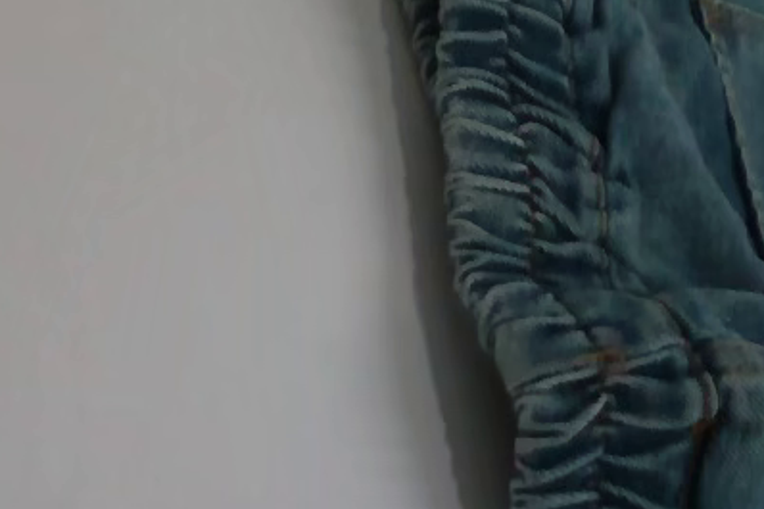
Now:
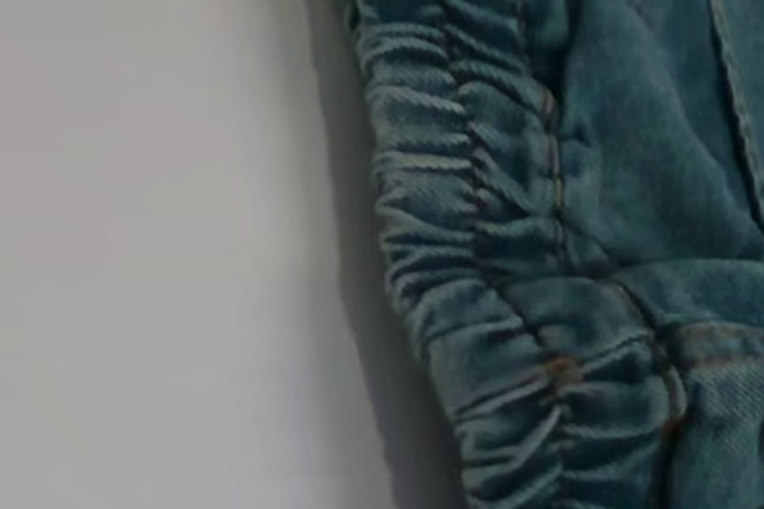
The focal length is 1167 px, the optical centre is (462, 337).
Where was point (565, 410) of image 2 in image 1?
[610, 398]
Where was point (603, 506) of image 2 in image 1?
[637, 493]
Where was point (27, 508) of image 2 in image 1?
[152, 434]
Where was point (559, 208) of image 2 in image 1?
[605, 237]
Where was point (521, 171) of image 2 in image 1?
[572, 202]
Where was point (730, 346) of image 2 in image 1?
[757, 361]
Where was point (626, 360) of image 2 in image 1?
[666, 361]
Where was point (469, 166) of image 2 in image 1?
[528, 191]
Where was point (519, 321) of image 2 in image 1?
[572, 319]
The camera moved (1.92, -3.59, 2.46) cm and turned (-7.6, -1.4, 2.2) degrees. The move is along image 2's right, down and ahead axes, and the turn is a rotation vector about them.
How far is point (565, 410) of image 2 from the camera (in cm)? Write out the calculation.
Match in image 1: (610, 398)
Lens distortion: small
Corrected for the turn = (610, 398) rotated by (7.6, 1.4, -2.2) degrees = (639, 237)
Shift in y = 237 - 410 = -173 px
Pixels from centre = 237 - 337 = -100 px
Depth = (focal length * move down - pixels from centre * move ahead) / shift = (1167 * (-3.59) - (-100) * 2.46) / (-173) = (-4189.53 - (-246)) / (-173) = -3943.53 / (-173) = 22.8 cm
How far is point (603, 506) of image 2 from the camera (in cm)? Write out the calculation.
Match in image 1: (637, 493)
Lens distortion: small
Corrected for the turn = (637, 493) rotated by (7.6, 1.4, -2.2) degrees = (668, 330)
Shift in y = 330 - 506 = -176 px
Pixels from centre = 330 - 337 = -7 px
Depth = (focal length * move down - pixels from centre * move ahead) / shift = (1167 * (-3.59) - (-7) * 2.46) / (-176) = (-4189.53 - (-17.22)) / (-176) = -4172.31 / (-176) = 23.7 cm
